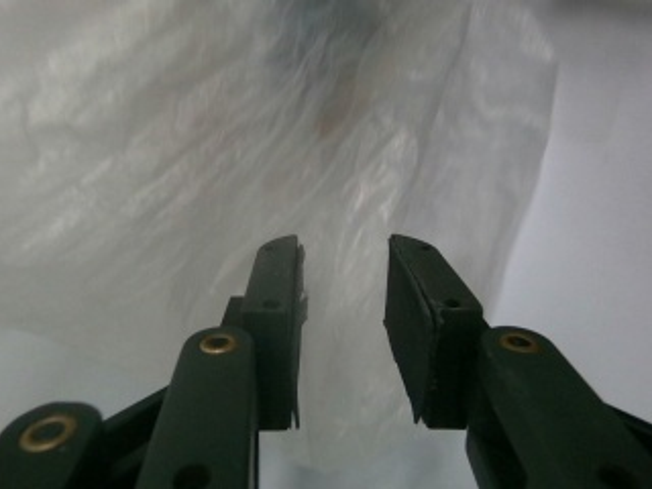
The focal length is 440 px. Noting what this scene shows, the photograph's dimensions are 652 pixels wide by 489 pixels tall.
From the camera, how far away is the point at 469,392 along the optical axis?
0.07 meters

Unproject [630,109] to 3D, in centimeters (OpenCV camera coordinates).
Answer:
(18.0, -8.0, 27.0)

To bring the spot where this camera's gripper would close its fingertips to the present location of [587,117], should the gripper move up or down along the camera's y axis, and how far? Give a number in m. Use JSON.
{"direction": "up", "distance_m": 0.080}

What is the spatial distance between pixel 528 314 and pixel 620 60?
0.23 m

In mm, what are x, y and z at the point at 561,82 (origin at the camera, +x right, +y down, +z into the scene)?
(145, -100, 279)

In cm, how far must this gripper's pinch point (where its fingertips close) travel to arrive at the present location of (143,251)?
9.1

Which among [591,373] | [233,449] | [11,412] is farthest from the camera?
[591,373]

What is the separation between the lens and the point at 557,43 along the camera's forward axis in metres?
0.31

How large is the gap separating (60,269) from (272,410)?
0.12 m

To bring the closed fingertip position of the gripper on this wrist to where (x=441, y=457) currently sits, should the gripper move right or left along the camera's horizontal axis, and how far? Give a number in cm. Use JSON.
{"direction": "right", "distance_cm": 3.1}

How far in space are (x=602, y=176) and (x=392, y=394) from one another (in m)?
0.17

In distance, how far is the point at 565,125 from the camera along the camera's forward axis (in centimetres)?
25.2

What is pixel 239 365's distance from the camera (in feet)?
0.21

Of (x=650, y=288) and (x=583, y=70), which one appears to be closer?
(x=650, y=288)

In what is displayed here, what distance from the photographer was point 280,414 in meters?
0.07

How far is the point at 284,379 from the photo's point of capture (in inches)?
2.77

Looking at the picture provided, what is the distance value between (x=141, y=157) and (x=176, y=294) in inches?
2.62

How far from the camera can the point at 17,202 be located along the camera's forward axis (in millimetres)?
166

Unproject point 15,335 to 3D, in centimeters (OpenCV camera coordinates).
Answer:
(-10.3, 3.0, 14.0)

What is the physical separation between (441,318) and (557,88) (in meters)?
0.26

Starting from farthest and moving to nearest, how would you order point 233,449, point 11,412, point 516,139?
point 516,139 → point 11,412 → point 233,449

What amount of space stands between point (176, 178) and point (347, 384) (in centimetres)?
11.1

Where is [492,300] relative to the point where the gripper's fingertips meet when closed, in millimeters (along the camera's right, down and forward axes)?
(61, 14, 61)

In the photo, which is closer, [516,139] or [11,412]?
[11,412]

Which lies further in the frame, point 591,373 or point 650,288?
point 650,288

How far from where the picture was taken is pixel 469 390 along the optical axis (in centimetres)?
7.4

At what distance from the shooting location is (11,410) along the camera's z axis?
0.13 m
